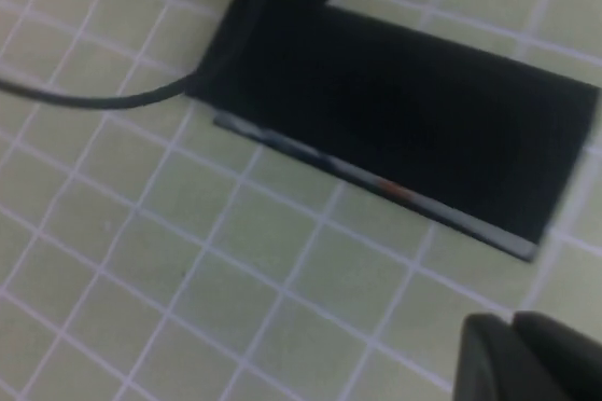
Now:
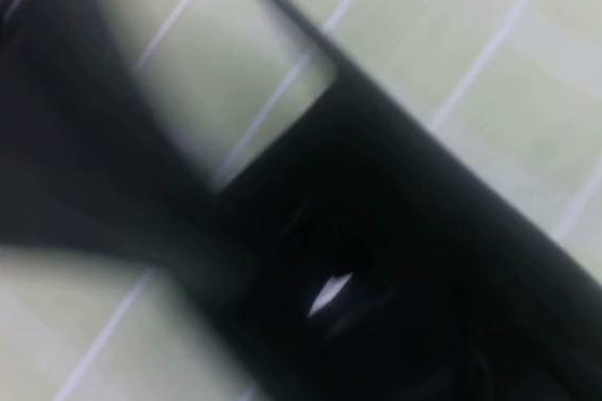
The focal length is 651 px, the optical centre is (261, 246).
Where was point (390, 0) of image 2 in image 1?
out of view
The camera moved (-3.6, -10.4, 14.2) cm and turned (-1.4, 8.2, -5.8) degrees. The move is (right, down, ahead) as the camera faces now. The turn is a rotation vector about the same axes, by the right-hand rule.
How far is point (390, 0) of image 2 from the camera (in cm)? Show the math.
Same point in image 1: out of view, so can't triangulate
Estimated depth ~ 21.4 cm
